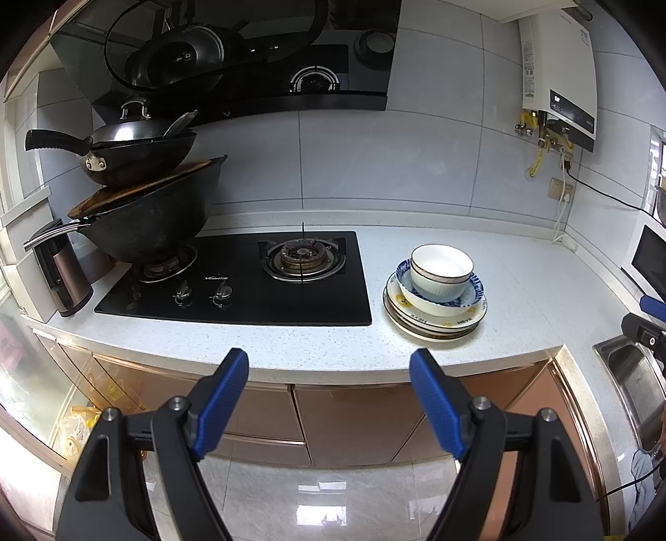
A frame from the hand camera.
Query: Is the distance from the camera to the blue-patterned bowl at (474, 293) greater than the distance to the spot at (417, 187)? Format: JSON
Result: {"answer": false}
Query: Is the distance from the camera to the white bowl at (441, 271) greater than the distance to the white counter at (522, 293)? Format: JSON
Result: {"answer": false}
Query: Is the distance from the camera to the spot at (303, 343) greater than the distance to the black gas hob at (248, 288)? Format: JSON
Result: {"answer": false}
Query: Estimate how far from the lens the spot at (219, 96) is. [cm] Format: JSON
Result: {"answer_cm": 54.5}
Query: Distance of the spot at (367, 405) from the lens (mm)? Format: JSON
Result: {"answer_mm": 454}
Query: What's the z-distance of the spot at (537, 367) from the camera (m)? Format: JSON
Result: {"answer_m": 0.413}
